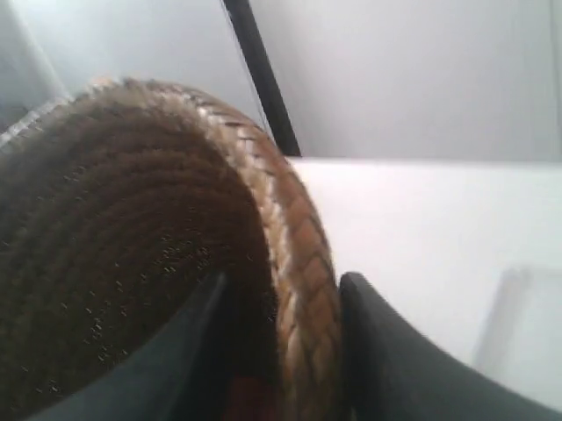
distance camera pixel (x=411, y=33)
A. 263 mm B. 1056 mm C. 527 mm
B
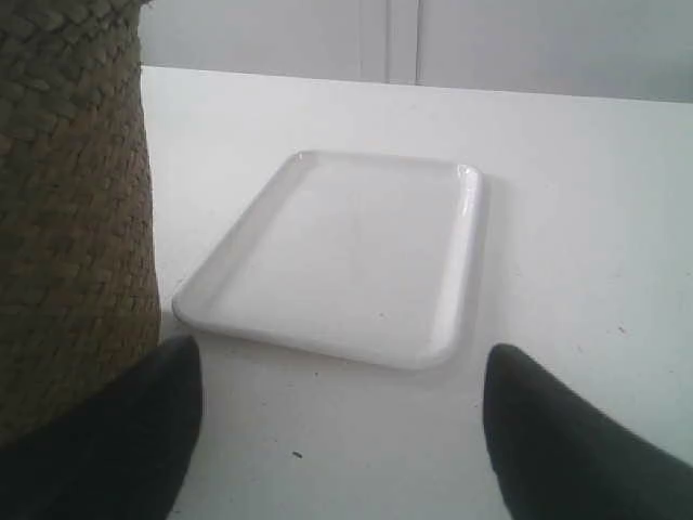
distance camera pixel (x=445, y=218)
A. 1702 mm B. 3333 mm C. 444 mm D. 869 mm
C
